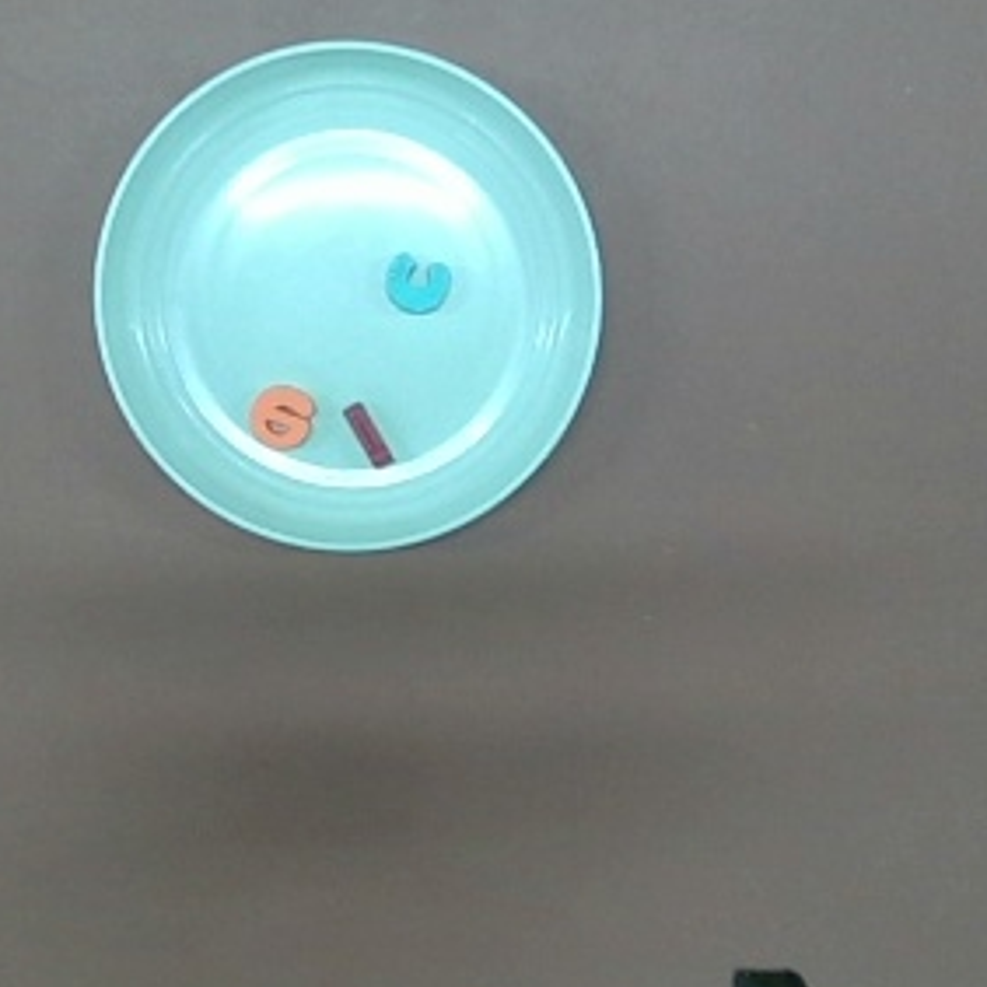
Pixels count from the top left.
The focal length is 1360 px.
Measure the width of the round blue plate at pixel (295, 201) from the image. A rough figure will do. Write numbers in words.

twenty centimetres

Depth estimate for the round blue plate at pixel (295, 201), please. A rough figure will do. Write numbers in words.

fifty-four centimetres

